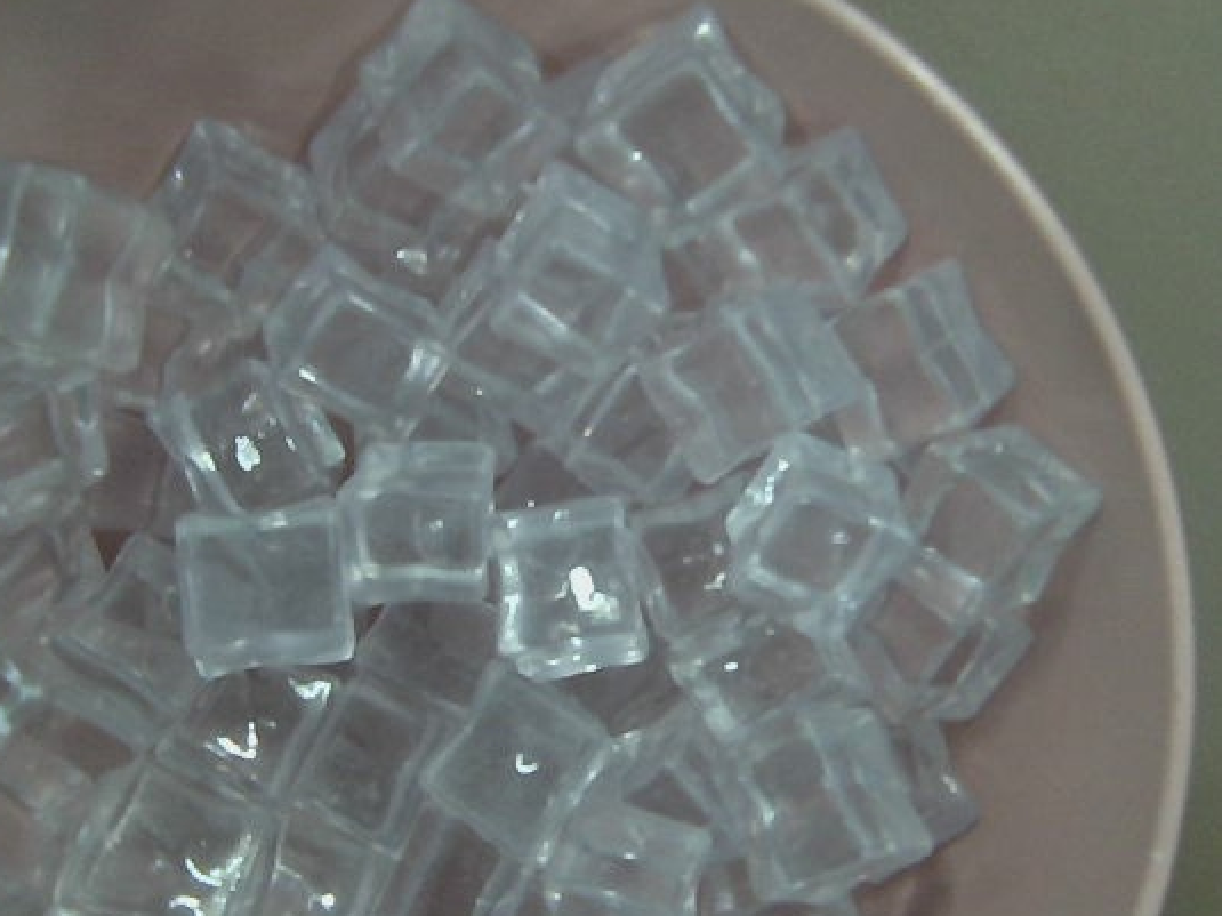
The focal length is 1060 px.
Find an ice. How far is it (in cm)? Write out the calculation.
Location: (60, 256)
Opposite edges: (31, 345), (83, 180)
Size in pixels = sqrt((83 - 31)**2 + (345 - 180)**2) = 173 px
Actual size ~ 2.4 cm
Depth = focal length * actual size / size in pixels = 1060 * 2.4 / 173 = 14.7 cm
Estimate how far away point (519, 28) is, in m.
0.161
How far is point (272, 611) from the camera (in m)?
0.160
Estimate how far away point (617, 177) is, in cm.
16.6
